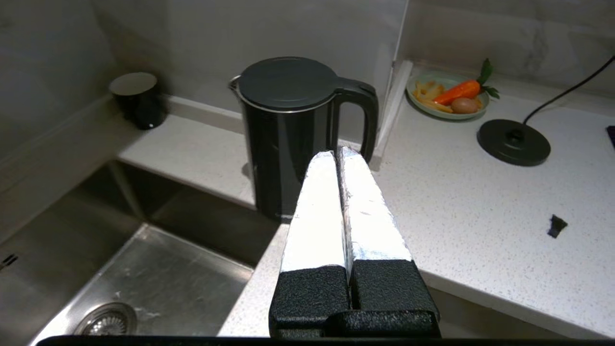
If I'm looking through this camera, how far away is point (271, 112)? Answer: Roughly 14.5 inches
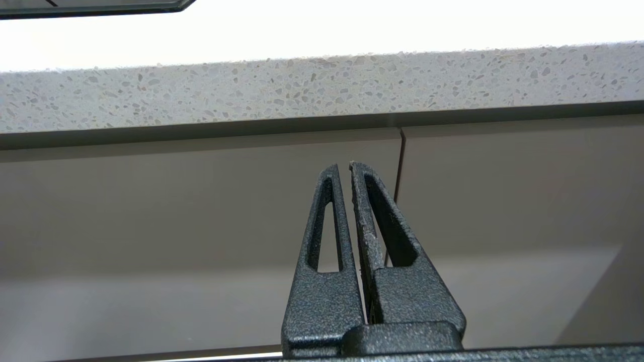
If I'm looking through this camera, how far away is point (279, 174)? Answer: Roughly 9.3 inches
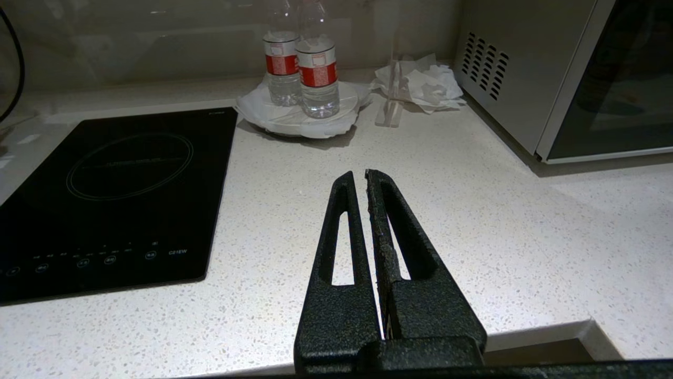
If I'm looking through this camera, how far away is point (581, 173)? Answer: Roughly 20.2 inches
